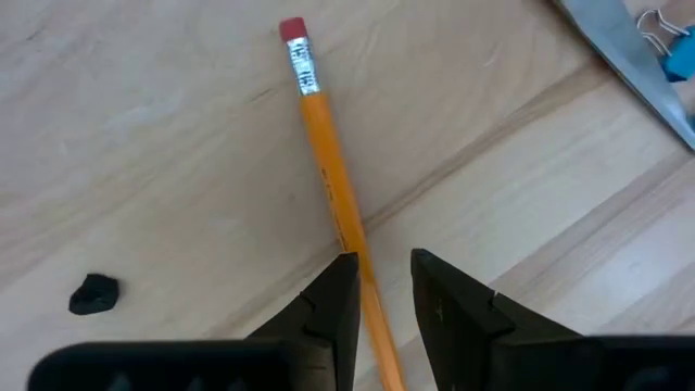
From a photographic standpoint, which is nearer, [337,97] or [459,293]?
[459,293]

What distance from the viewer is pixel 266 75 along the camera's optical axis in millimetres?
100

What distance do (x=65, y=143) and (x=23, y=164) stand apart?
1.3 centimetres

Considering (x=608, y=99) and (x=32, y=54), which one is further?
(x=608, y=99)

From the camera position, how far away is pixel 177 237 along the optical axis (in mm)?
107

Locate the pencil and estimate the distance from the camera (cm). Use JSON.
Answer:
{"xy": [331, 196], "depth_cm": 10.6}

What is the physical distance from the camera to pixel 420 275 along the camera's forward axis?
0.094 m

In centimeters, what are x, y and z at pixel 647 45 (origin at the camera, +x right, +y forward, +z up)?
(9.5, 11.1, 4.9)

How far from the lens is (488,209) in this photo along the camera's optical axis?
119mm

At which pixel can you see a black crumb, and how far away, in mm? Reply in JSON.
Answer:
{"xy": [93, 293], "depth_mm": 106}

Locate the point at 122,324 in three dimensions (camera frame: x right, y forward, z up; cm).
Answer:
(-7.3, 11.1, -4.0)

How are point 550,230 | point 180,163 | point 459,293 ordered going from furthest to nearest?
point 550,230 → point 180,163 → point 459,293

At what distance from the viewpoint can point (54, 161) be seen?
0.319 ft

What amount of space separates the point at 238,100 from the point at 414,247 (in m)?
0.072

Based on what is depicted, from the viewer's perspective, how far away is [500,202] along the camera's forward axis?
120 millimetres

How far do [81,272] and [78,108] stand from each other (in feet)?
0.160

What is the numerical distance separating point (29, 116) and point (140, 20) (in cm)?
4.0

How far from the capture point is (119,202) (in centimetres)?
10.2

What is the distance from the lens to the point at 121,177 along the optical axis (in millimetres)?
101
